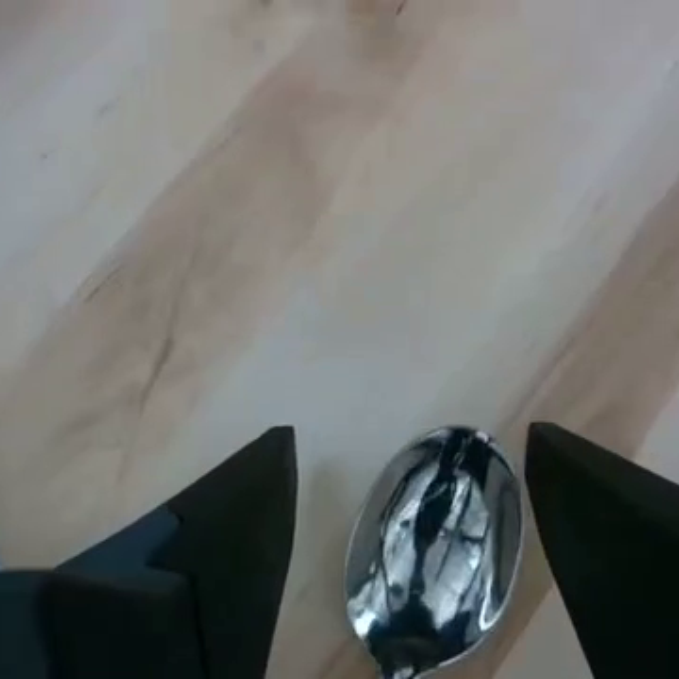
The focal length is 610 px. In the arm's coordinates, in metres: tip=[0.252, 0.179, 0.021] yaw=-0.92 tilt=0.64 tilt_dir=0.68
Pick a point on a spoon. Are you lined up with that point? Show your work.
Spoon: at (434, 547)
Going straight down, the gripper lands at: (406, 462)
Error right in the picture ≈ 0.005 m
Error up in the picture ≈ -0.016 m
Picture right, in the arm's axes = (cos(yaw), sin(yaw)) = (cos(-0.92), sin(-0.92)) = (0.606, -0.796)
Picture up, in the arm's axes = (-sin(yaw), cos(yaw)) = (0.796, 0.606)
Move = error right × picture right + error up × picture up = 0.005 × (0.606, -0.796) + (-0.016) × (0.796, 0.606) = (-0.010, -0.014) m
New position = tip + move = (0.252, 0.179) + (-0.010, -0.014) = (0.242, 0.165) m
Distance to move = √((-0.010)² + (-0.014)²) = 0.017 m
Lined up (within 0.02 m)? 0.017 < 0.02, so yes
